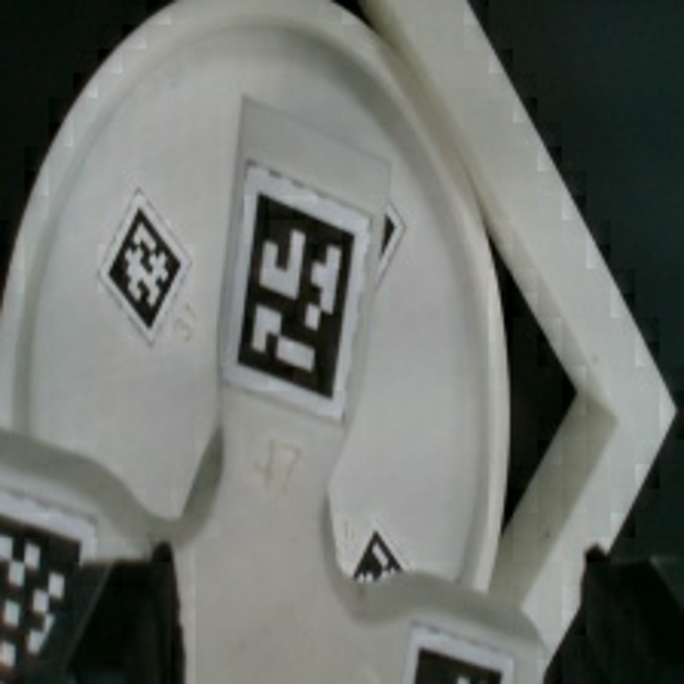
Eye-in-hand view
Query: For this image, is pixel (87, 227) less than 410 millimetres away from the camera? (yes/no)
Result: yes
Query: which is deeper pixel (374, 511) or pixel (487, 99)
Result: pixel (374, 511)
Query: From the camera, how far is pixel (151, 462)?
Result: about 200 millimetres
